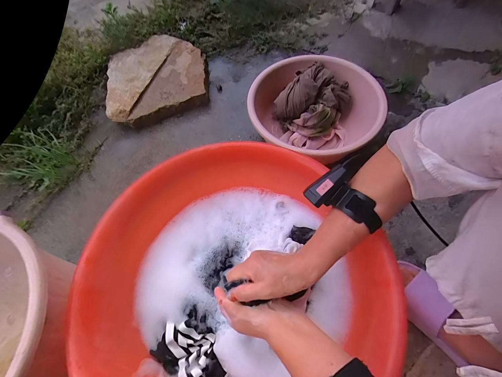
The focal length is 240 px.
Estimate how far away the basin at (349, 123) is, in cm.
67.9
